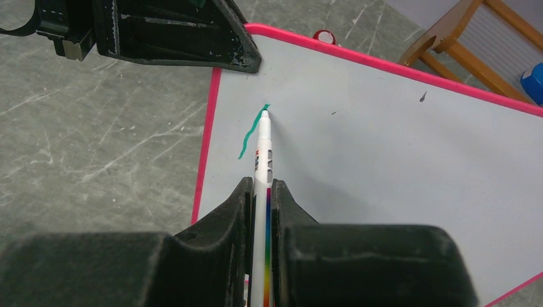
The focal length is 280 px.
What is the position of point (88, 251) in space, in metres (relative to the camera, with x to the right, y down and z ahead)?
(-0.024, 0.013, 0.035)

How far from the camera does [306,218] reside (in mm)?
94

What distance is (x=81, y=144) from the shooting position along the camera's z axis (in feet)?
1.21

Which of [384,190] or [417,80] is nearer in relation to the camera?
[417,80]

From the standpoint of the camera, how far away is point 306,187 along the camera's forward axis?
24.8 cm

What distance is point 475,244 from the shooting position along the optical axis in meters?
0.30

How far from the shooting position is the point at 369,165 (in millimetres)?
231

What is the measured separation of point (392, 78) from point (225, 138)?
12.9 cm

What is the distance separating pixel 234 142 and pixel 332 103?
0.08 m

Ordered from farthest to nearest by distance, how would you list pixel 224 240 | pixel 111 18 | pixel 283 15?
pixel 283 15 → pixel 111 18 → pixel 224 240

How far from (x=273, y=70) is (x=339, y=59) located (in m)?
0.04

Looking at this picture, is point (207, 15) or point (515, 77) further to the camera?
point (515, 77)

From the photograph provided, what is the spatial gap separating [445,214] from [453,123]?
0.11 m

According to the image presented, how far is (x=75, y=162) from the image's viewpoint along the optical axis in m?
0.36

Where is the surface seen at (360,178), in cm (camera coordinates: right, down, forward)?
(7.3, 2.2, 24.1)

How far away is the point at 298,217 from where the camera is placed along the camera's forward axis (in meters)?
0.09

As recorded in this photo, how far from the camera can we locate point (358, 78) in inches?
7.29
